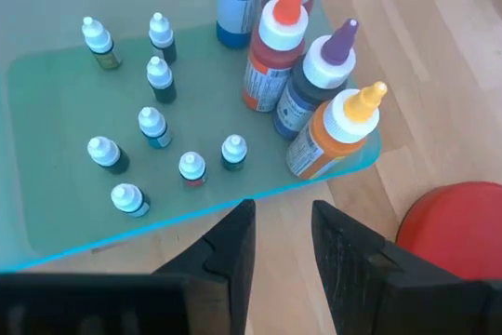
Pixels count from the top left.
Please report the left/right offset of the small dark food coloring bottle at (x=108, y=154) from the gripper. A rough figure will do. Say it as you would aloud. left: eleven centimetres
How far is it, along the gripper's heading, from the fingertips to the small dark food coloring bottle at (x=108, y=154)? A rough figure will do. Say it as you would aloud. nine centimetres
